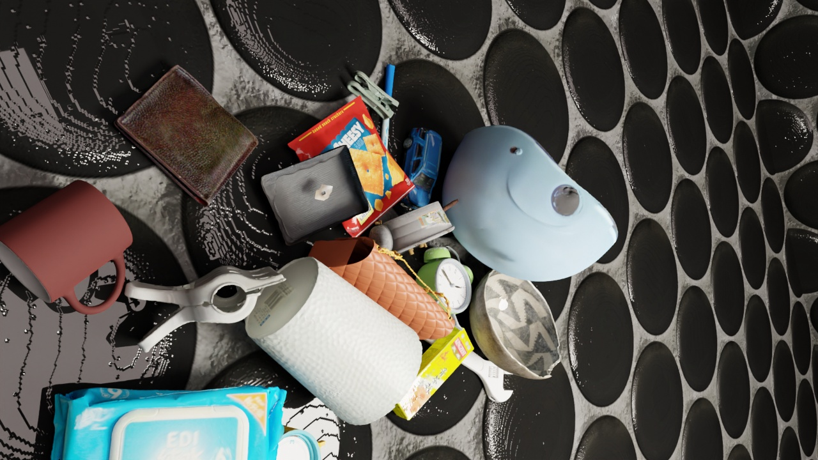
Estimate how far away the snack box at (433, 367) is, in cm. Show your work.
Endpoints: (466, 331), (393, 411)
True size ≈ 15.1 cm
Apparent size = √((466 − 393)² + (411 − 331)²) = 108 px
Focal length ≈ 590 px
Distance = focal length × true size / apparent size = 590 × 15.1 / 108 = 82.5 cm
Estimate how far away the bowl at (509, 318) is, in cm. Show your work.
Endpoints: (514, 277), (515, 375)
True size ≈ 15.0 cm
Apparent size = √((515 − 514)² + (375 − 277)²) = 98 px
Distance = focal length × true size / apparent size = 590 × 15.0 / 98 = 90.3 cm
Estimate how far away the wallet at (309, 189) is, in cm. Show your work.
Endpoints: (273, 212), (359, 179)
True size ≈ 11.0 cm
Apparent size = √((359 − 273)² + (212 − 179)²) = 92 px
Distance = focal length × true size / apparent size = 590 × 11.0 / 92 = 70.5 cm
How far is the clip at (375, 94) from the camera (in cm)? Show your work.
Endpoints: (353, 79), (394, 114)
True size ≈ 7.3 cm
Apparent size = √((394 − 353)² + (114 − 79)²) = 54 px
Distance = focal length × true size / apparent size = 590 × 7.3 / 54 = 79.8 cm
